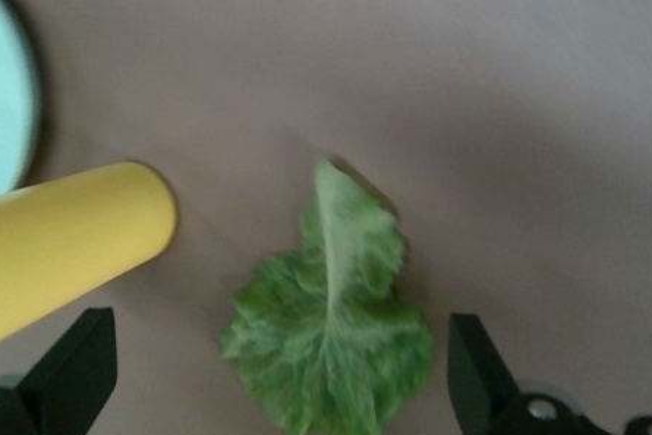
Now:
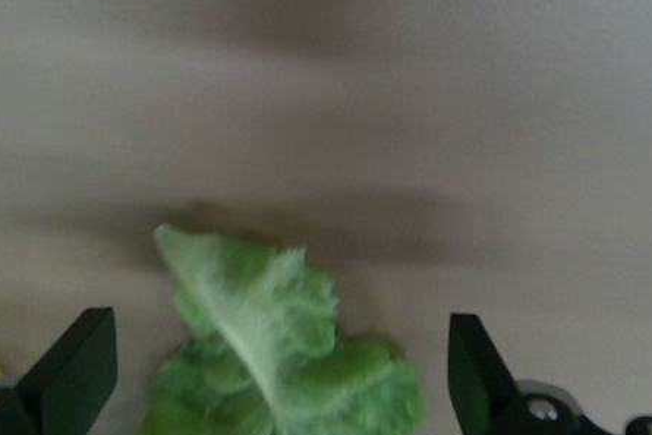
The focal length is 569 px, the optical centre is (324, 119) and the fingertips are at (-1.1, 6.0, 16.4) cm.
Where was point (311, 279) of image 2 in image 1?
[391, 238]
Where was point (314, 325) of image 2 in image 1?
[379, 271]
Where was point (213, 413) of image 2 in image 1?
[286, 306]
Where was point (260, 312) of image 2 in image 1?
[351, 242]
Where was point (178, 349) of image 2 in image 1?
[283, 252]
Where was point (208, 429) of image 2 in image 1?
[278, 313]
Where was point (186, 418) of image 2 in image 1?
[268, 299]
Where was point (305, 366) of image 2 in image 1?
[361, 300]
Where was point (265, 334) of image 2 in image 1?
[347, 260]
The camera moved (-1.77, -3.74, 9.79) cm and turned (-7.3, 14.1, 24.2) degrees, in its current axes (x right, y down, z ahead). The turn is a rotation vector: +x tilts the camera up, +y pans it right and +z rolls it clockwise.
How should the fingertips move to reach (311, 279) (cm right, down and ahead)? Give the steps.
Match in image 1: (391, 238)
Lens distortion: small
With the camera's turn undone = (391, 238) rotated by (7.3, -14.1, -24.2) degrees = (281, 157)
Disparity in y = 157 - 279 = -122 px
Pixels from centre = 157 - 119 = 38 px
Depth = (focal length · move down - pixels from centre · move ahead) / disparity = (569 · (-3.74) - 38 · 9.79) / (-122) = (-2128.06 - 372.02) / (-122) = -2500.08 / (-122) = 20.5 cm
Right of the camera = (x - centre x) · depth / focal length = (311 - 324) · 20.5 / 569 = -0.5 cm
Down from the camera = (y - centre y) · depth / focal length = (279 - 119) · 20.5 / 569 = 5.8 cm
Offset = (right, down, depth) - fingertips = (-0.5, 5.8, 20.5) - (-1.1, 6.0, 16.4) = (0.6, -0.2, 4.1) cm
Would closing now pinch that exact spot? no
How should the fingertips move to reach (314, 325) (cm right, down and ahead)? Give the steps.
Match in image 1: (379, 271)
Lens distortion: small
With the camera's turn undone = (379, 271) rotated by (7.3, -14.1, -24.2) degrees = (284, 191)
Disparity in y = 191 - 325 = -134 px
Pixels from centre = 191 - 119 = 72 px
Depth = (focal length · move down - pixels from centre · move ahead) / disparity = (569 · (-3.74) - 72 · 9.79) / (-134) = (-2128.06 - 704.88) / (-134) = -2832.94 / (-134) = 21.1 cm
Right of the camera = (x - centre x) · depth / focal length = (314 - 324) · 21.1 / 569 = -0.4 cm
Down from the camera = (y - centre y) · depth / focal length = (325 - 119) · 21.1 / 569 = 7.6 cm
Offset = (right, down, depth) - fingertips = (-0.4, 7.6, 21.1) - (-1.1, 6.0, 16.4) = (0.7, 1.6, 4.7) cm
Would closing now pinch that exact spot? no
